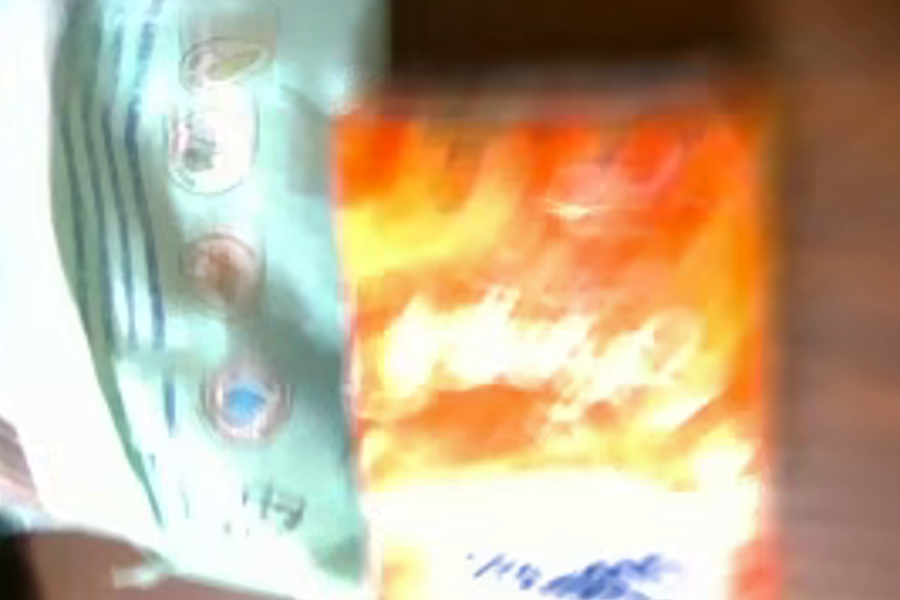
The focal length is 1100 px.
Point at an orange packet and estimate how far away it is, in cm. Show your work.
Location: (554, 217)
Opposite edges: (350, 376), (765, 365)
Size in pixels = sqrt((765 - 350)^2 + (376 - 365)^2) = 415 px
Physical size: about 5.2 cm
Depth = focal length * physical size / size in pixels = 1100 * 5.2 / 415 = 13.8 cm
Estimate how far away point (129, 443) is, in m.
0.16
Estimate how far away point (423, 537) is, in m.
0.15
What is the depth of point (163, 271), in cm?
15.0
